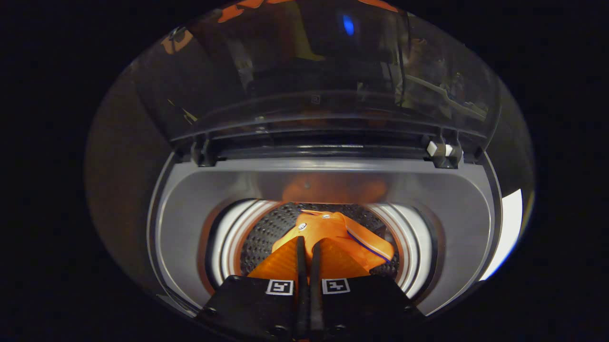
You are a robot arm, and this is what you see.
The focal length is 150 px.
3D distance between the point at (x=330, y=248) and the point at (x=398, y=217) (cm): 12.5
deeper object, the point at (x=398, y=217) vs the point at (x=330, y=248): point at (x=398, y=217)
